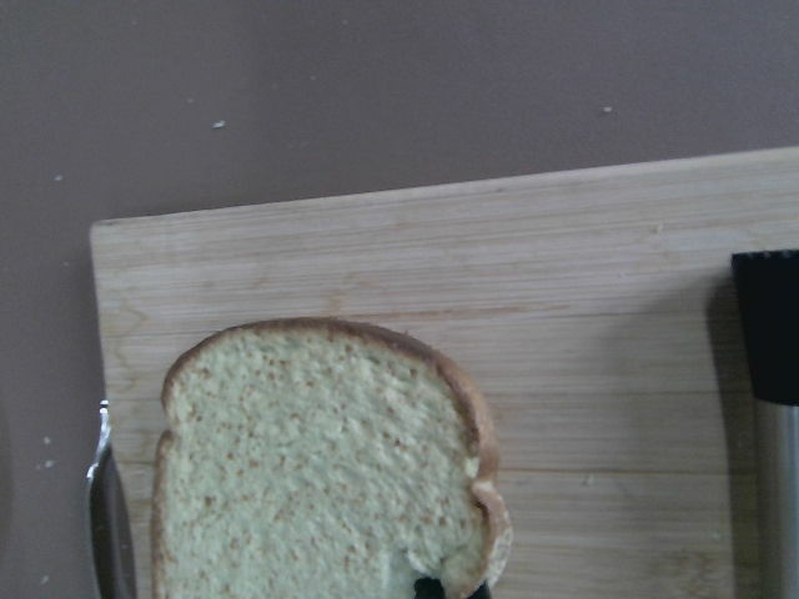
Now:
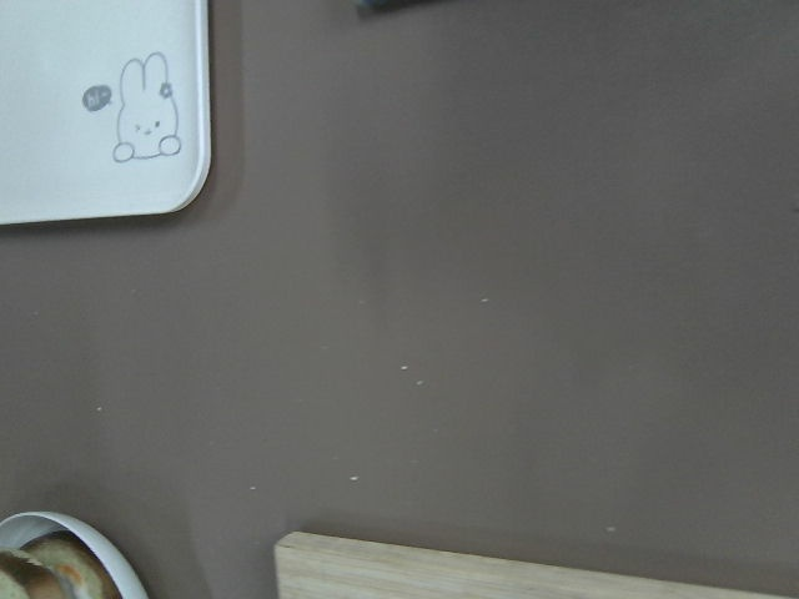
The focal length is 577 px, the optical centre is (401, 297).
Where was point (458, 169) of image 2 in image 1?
out of view
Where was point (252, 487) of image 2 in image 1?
[57, 177]
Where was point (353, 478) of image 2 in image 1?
[218, 125]
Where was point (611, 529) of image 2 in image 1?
[603, 111]
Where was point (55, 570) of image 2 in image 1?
out of view
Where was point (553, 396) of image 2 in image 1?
out of view
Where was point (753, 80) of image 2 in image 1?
out of view
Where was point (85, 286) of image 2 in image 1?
out of view
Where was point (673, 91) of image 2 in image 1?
out of view
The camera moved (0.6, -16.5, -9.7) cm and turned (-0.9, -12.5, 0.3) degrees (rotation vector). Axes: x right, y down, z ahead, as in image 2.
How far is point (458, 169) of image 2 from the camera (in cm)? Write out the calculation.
Same point in image 1: out of view, so can't triangulate
Depth ≈ 27.9 cm
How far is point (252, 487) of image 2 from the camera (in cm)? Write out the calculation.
Same point in image 1: (57, 177)
Lens distortion: small
With the camera's turn undone = (57, 177) rotated by (0.9, 12.5, -0.3) degrees = (209, 181)
Disparity in y = 181 − 487 = -306 px
Pixels from centre = 181 − 297 = -116 px
Depth = (focal length × move down − pixels from centre × move ahead) ÷ disparity = (577 × (-16.5) − (-116) × (-9.7)) ÷ (-306) = (-9520.5 − 1125.2) ÷ (-306) = -10645.7 ÷ (-306) = 34.8 cm
